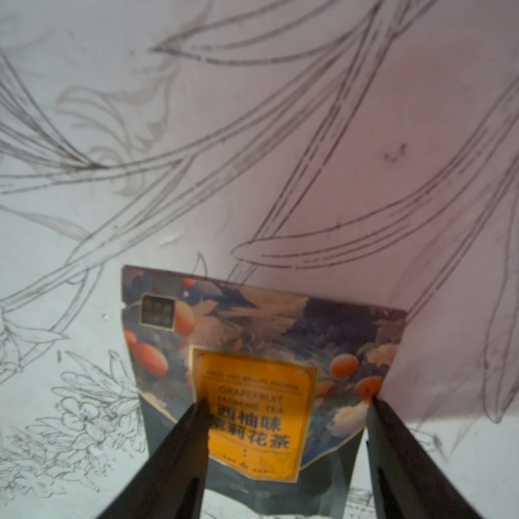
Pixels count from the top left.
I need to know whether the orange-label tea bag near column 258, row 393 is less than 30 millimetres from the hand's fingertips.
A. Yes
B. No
A
